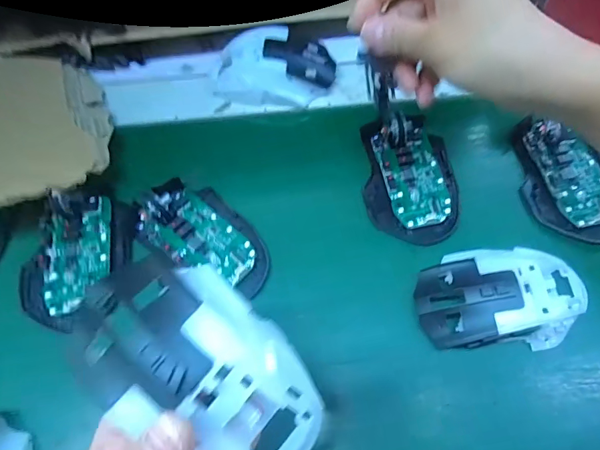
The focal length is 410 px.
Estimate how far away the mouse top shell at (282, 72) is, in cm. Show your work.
Endpoints: (220, 63), (336, 70)
True size ≈ 10.6 cm
Apparent size = √((336 - 220)² + (70 - 63)²) = 116 px
Depth = focal length × true size / apparent size = 410 × 10.6 / 116 = 37.5 cm
